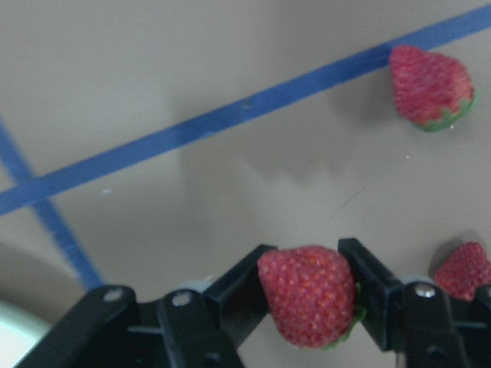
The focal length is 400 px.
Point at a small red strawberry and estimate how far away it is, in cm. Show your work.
Position in the image: (434, 91)
Edge pixels: (429, 52), (438, 130)
Size in pixels = √((438 − 429)² + (130 − 52)²) = 79 px
Actual size ≈ 3.1 cm
Depth = focal length × actual size / size in pixels = 400 × 3.1 / 79 = 15.7 cm
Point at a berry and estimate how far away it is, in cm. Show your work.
Position in the image: (307, 280)
Edge pixels: (297, 248), (327, 344)
Size in pixels = √((327 − 297)² + (344 − 248)²) = 101 px
Actual size ≈ 3.1 cm
Depth = focal length × actual size / size in pixels = 400 × 3.1 / 101 = 12.3 cm
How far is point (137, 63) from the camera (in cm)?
15.5
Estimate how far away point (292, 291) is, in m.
0.121
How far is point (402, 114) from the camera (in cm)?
17.4
